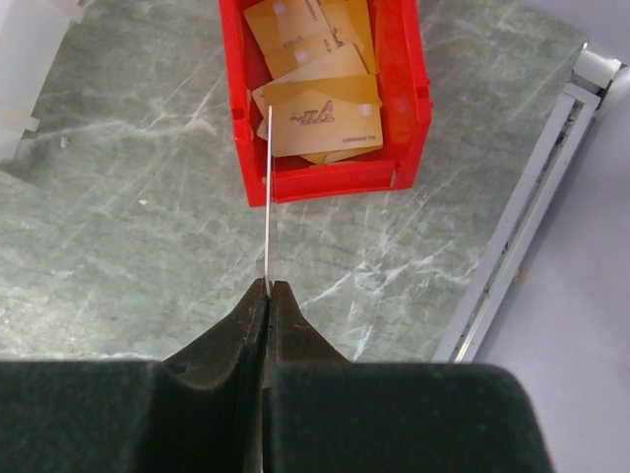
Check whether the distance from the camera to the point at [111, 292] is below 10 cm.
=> no
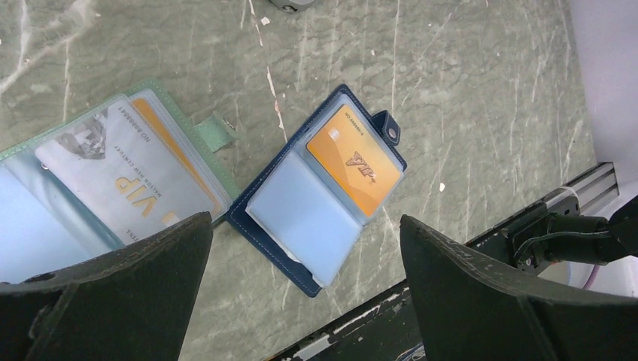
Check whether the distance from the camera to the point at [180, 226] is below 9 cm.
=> no
